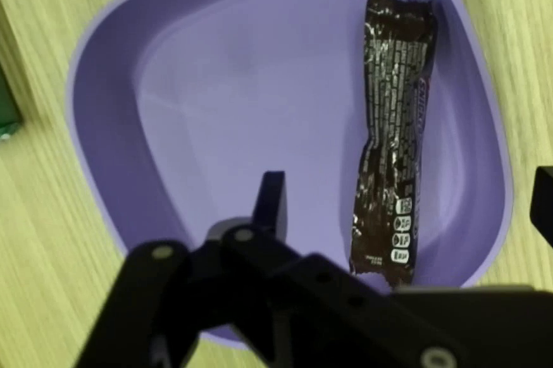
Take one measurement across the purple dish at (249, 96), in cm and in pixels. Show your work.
Actual span ≈ 18.5 cm
Edge pixels: (69, 69), (500, 117)
Span in the image = √((500 - 69)² + (117 - 69)²) = 434 px
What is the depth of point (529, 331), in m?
0.082
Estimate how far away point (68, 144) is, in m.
0.243
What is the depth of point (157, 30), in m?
0.219
